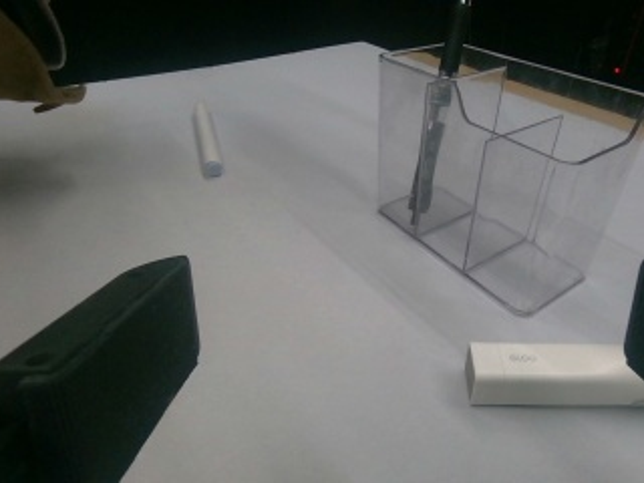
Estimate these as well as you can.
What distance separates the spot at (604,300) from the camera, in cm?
roughly 21.8 cm
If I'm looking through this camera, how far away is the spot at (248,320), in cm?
roughly 22.3 cm
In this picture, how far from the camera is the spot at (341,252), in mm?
roughly 263 mm
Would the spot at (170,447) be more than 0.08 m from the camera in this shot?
yes
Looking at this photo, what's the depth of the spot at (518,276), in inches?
roughly 8.0 in
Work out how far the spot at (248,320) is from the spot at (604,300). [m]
roughly 0.186 m
